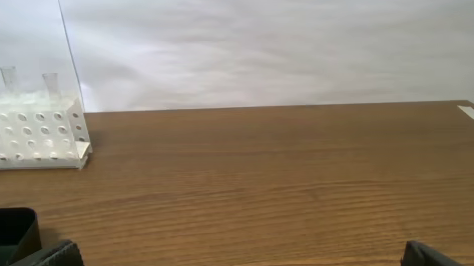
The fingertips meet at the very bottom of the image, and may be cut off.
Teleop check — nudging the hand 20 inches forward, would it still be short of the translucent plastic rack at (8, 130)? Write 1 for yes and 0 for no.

0

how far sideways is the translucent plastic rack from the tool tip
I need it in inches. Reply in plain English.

12.2 inches to the left, roughly.

